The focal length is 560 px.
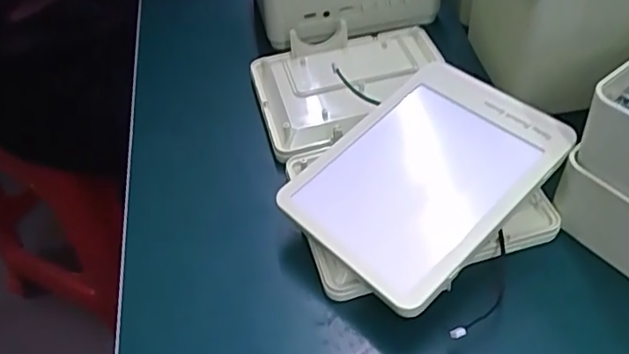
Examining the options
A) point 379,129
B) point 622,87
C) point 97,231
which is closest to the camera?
point 622,87

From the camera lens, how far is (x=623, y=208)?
0.286 meters

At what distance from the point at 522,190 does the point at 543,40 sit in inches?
4.11

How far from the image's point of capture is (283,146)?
35.1 centimetres

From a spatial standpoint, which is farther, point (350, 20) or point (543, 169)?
point (350, 20)

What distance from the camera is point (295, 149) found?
13.94 inches

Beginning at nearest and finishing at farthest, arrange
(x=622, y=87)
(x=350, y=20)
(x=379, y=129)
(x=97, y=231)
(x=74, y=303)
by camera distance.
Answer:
1. (x=622, y=87)
2. (x=379, y=129)
3. (x=350, y=20)
4. (x=97, y=231)
5. (x=74, y=303)

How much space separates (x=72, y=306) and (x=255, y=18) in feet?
2.596

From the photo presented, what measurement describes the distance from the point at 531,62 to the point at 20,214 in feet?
2.867

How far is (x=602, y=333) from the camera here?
0.914ft

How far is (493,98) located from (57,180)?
0.663 m

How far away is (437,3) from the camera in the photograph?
435 mm

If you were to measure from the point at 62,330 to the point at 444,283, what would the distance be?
0.957 meters

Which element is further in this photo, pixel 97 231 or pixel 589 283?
pixel 97 231

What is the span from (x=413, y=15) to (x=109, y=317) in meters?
0.798

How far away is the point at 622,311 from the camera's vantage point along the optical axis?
286mm

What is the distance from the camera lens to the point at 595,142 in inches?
10.76

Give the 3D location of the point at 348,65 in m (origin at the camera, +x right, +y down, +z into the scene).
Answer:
(0.024, -0.078, 0.392)

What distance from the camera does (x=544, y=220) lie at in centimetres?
30.8

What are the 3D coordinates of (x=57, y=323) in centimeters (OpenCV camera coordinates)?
(-47.4, 27.1, 103.7)

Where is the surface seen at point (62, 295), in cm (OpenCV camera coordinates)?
(-45.8, 21.6, 102.4)

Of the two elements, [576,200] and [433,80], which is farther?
[433,80]

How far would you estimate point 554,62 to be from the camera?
344 millimetres
